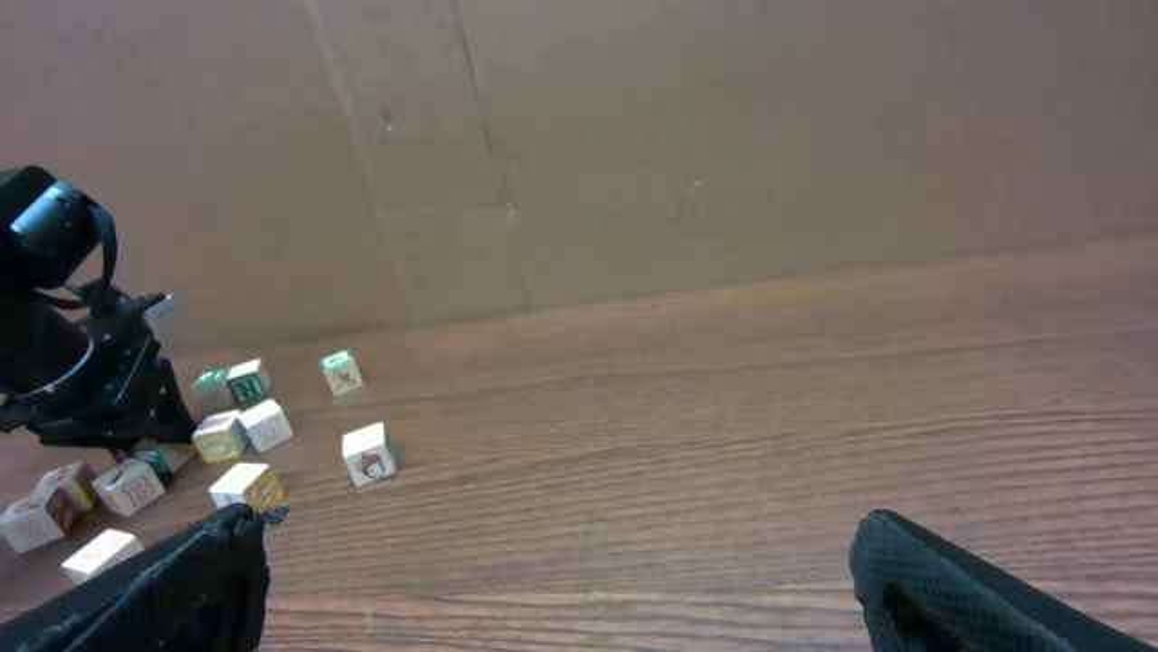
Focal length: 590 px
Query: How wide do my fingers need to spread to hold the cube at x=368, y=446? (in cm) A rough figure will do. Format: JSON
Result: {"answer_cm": 4}
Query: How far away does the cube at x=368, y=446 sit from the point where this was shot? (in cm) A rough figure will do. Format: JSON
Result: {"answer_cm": 42}
